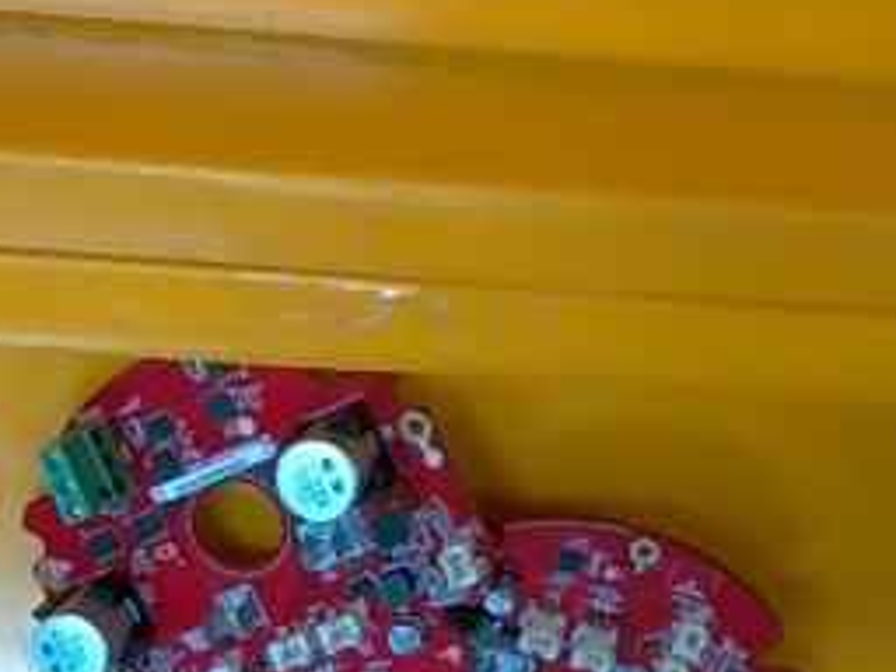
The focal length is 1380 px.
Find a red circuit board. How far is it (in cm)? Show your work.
Location: (351, 642)
Endpoints: (44, 556), (484, 587)
Apparent span = √((484 - 44)² + (587 - 556)²) = 441 px
Actual span ≈ 9.1 cm
Distance = focal length × actual span / apparent span = 1380 × 9.1 / 441 = 28.5 cm
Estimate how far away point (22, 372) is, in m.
0.270
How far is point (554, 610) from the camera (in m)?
0.276
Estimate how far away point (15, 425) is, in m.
0.274
